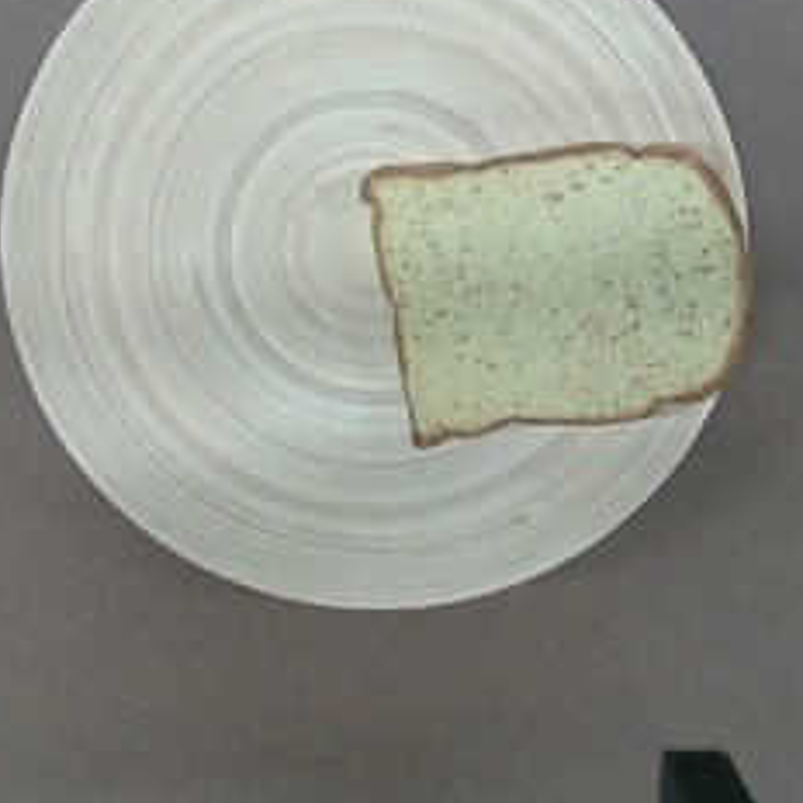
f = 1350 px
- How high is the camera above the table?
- 22.0 in
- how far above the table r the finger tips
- 16.1 in
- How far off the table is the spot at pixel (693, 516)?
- 0.0 in
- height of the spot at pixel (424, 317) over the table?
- 1.1 in
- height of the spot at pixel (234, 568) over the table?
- 1.0 in
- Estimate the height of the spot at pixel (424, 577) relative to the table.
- 1.0 in
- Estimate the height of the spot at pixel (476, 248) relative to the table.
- 1.3 in
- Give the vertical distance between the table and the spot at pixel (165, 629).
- 0.0 in
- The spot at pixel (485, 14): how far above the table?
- 0.9 in
